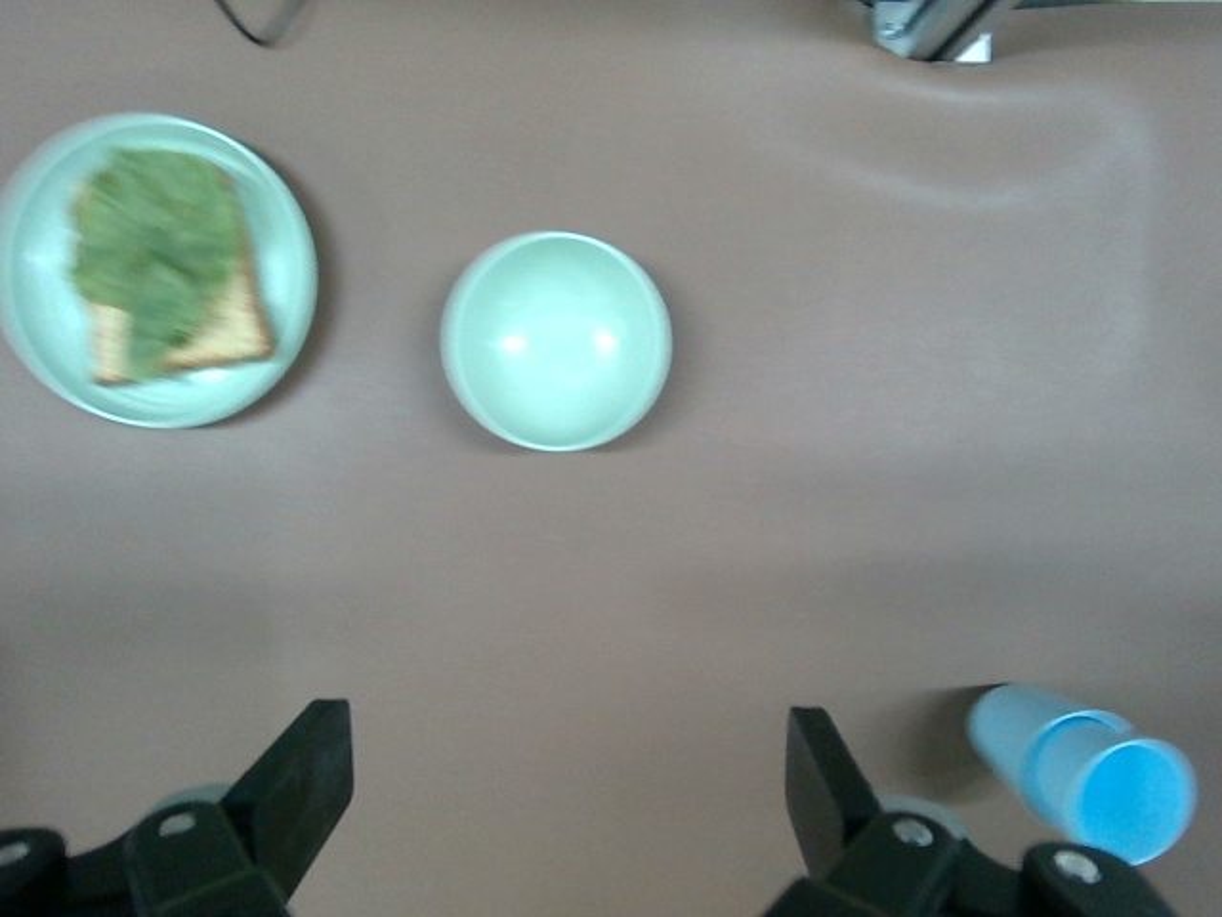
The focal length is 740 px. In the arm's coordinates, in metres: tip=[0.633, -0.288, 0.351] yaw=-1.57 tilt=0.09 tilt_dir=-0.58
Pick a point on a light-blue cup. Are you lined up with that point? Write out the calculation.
Light-blue cup: at (1114, 788)
Going straight down, the gripper lands at: (578, 550)
Error right in the picture ≈ 0.323 m
Error up in the picture ≈ -0.143 m
Picture right, in the arm's axes = (cos(yaw), sin(yaw)) = (cos(-1.57), sin(-1.57)) = (0.001, -1.000)
Picture up, in the arm's axes = (-sin(yaw), cos(yaw)) = (1.000, 0.001)
Move = error right × picture right + error up × picture up = 0.323 × (0.001, -1.000) + (-0.143) × (1.000, 0.001) = (-0.143, -0.323) m
Goal = tip + move = (0.633, -0.288) + (-0.143, -0.323) = (0.490, -0.611) m
Distance to move = √((-0.143)² + (-0.323)²) = 0.353 m
Lined up (within 0.02 m)? 0.353 ≥ 0.02, so no
